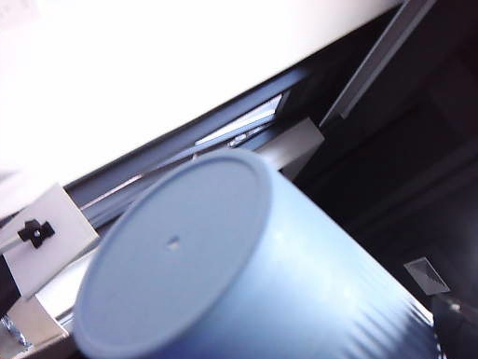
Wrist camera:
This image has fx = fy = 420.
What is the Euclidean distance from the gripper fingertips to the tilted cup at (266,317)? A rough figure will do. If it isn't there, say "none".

About 5 cm.

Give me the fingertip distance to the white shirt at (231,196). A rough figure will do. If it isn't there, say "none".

none

